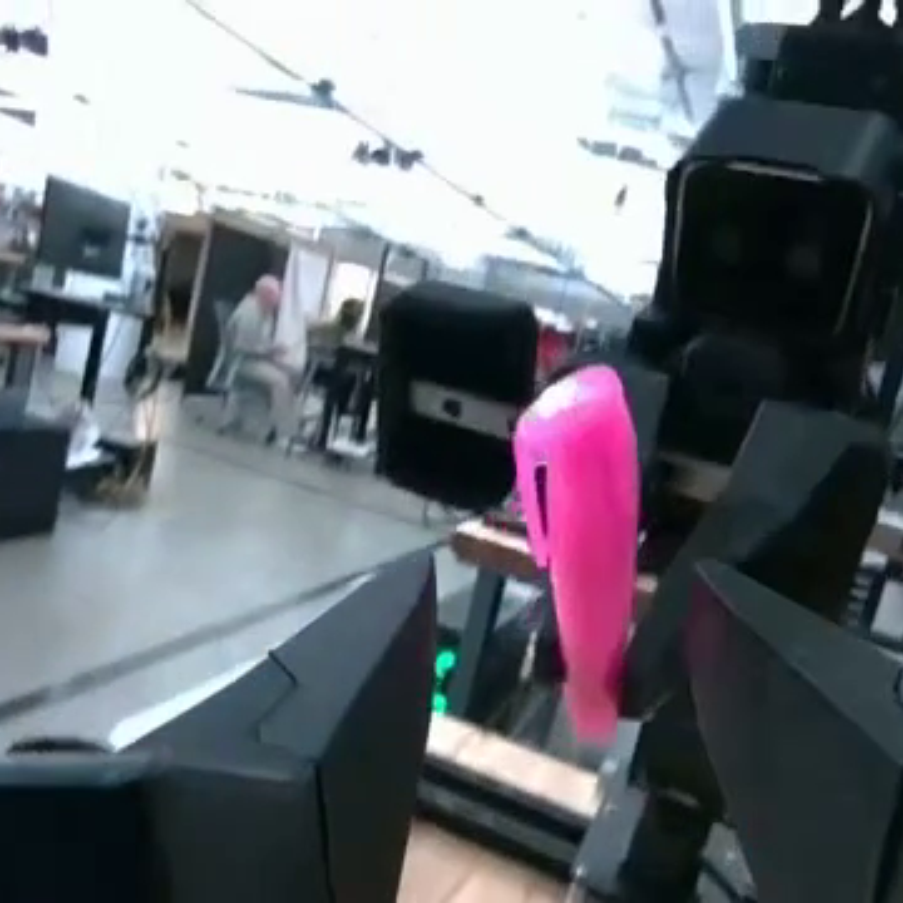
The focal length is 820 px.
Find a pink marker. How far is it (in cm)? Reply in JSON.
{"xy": [578, 465], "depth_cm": 12.1}
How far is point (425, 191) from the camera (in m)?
5.394
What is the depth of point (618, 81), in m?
4.908
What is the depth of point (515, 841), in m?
0.676
